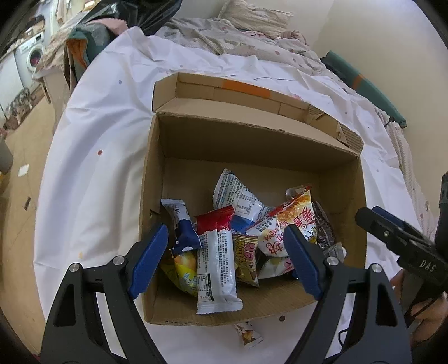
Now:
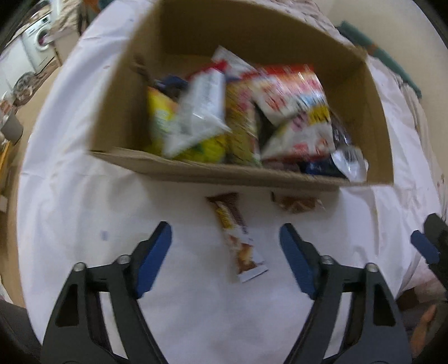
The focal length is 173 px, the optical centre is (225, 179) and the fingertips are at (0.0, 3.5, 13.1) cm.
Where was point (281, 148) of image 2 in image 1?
[275, 275]
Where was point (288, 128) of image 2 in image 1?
[281, 261]
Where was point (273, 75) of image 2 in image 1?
[274, 216]
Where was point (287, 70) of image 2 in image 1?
[286, 204]
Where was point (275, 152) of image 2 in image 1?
[270, 276]
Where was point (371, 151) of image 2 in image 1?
[350, 238]
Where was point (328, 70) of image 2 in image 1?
[321, 164]
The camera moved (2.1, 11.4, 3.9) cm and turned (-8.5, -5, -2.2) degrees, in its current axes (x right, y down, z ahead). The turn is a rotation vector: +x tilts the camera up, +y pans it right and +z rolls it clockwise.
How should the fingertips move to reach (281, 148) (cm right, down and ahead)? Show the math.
Same point in image 1: (275, 275)
Lens distortion: too large to triangulate
Estimated depth ≈ 14.3 cm
Right of the camera ≈ 4.9 cm
Down from the camera ≈ -2.7 cm
From the fingertips = (right, down, depth) - fingertips = (4.9, -2.7, 14.3) - (0.0, 3.5, 13.1) = (4.9, -6.2, 1.2) cm
If I closed now, would that point be between the fingertips? no
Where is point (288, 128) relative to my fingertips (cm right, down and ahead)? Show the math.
Same point in image 1: (281, 261)
Lens distortion: too large to triangulate
Estimated depth ≈ 13.7 cm
Right of the camera ≈ 5.4 cm
Down from the camera ≈ -4.4 cm
From the fingertips = (right, down, depth) - fingertips = (5.4, -4.4, 13.7) - (0.0, 3.5, 13.1) = (5.4, -7.9, 0.6) cm
If I closed now, would that point be between the fingertips? no
